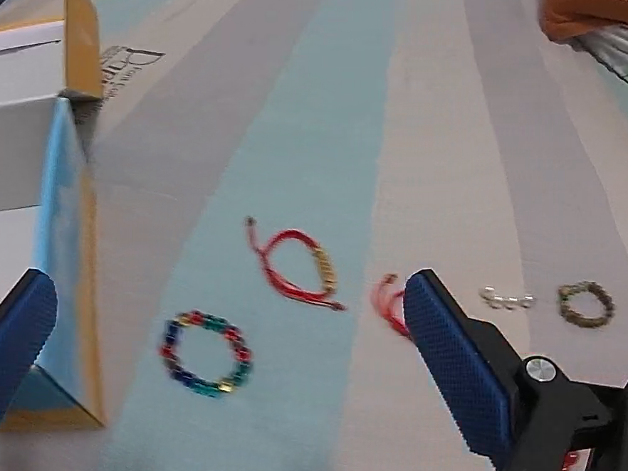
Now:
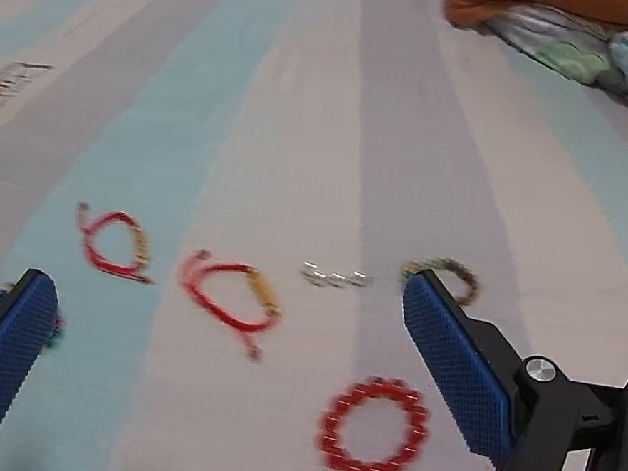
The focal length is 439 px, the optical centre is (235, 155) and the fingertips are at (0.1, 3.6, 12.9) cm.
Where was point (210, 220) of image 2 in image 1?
[388, 240]
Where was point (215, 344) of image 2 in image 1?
[416, 372]
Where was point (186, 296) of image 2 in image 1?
[384, 323]
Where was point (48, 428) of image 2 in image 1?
[252, 469]
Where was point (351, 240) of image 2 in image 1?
[514, 262]
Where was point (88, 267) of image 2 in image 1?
[272, 293]
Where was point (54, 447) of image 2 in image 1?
out of view
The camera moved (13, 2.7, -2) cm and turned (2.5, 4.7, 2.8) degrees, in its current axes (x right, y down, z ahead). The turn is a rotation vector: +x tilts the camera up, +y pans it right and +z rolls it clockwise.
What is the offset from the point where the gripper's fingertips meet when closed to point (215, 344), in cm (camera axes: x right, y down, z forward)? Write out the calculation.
Match in image 1: (416, 372)
Lens distortion: too large to triangulate
Estimated depth ≈ 29.2 cm
Right of the camera ≈ -1.4 cm
Down from the camera ≈ 13.5 cm
From the fingertips = (right, down, depth) - fingertips = (-1.4, 13.5, 29.2) - (0.1, 3.6, 12.9) = (-1.5, 9.9, 16.3) cm
Would the fingertips close on that exact spot? no
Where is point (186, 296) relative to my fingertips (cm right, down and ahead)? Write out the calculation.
Match in image 1: (384, 323)
Lens distortion: too large to triangulate
Estimated depth ≈ 32.4 cm
Right of the camera ≈ -3.7 cm
Down from the camera ≈ 10.9 cm
From the fingertips = (right, down, depth) - fingertips = (-3.7, 10.9, 32.4) - (0.1, 3.6, 12.9) = (-3.8, 7.3, 19.5) cm
Would the fingertips close on that exact spot? no
